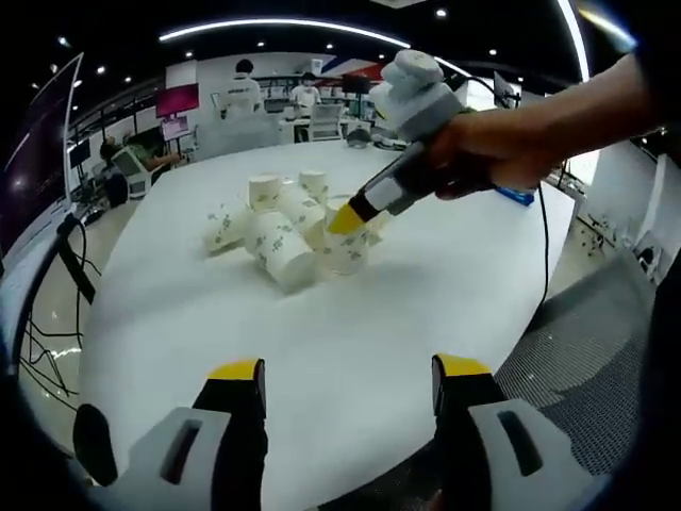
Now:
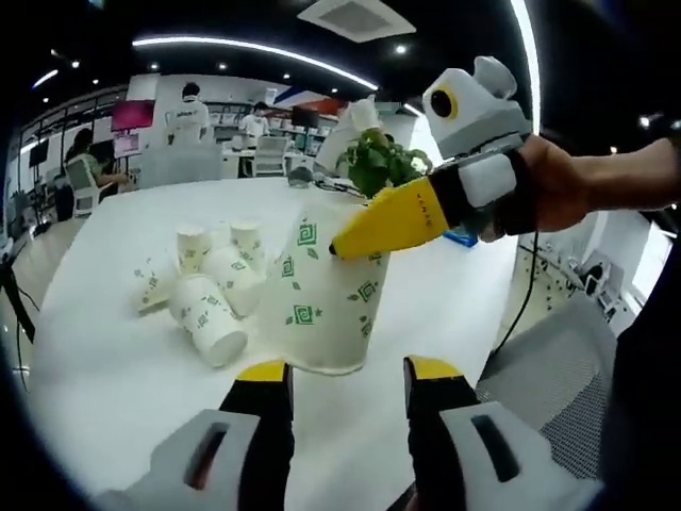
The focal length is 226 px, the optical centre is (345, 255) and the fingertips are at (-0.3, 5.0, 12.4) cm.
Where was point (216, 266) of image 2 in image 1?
[288, 205]
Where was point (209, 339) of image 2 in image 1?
[283, 259]
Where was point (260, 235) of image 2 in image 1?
[327, 181]
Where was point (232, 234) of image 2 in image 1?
[301, 180]
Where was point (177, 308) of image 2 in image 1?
[252, 238]
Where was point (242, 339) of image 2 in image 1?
[313, 259]
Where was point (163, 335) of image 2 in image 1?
[237, 269]
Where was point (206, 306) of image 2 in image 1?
[281, 233]
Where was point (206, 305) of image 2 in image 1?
[281, 232]
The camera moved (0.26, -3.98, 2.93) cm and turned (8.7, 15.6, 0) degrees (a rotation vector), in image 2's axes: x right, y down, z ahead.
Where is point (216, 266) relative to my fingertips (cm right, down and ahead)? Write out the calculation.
Same point in image 1: (288, 205)
Lens distortion: too large to triangulate
Depth by eye ≈ 25.5 cm
Right of the camera ≈ -16.6 cm
Down from the camera ≈ 1.4 cm
From the fingertips = (right, down, depth) − fingertips = (-16.6, 1.4, 25.5) − (-0.3, 5.0, 12.4) = (-16.3, -3.6, 13.1) cm
Between the fingers? no
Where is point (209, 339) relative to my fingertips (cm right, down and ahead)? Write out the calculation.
Same point in image 1: (283, 259)
Lens distortion: too large to triangulate
Depth by eye ≈ 17.2 cm
Right of the camera ≈ -12.8 cm
Down from the camera ≈ 7.8 cm
From the fingertips = (right, down, depth) − fingertips = (-12.8, 7.8, 17.2) − (-0.3, 5.0, 12.4) = (-12.5, 2.8, 4.8) cm
Between the fingers? no
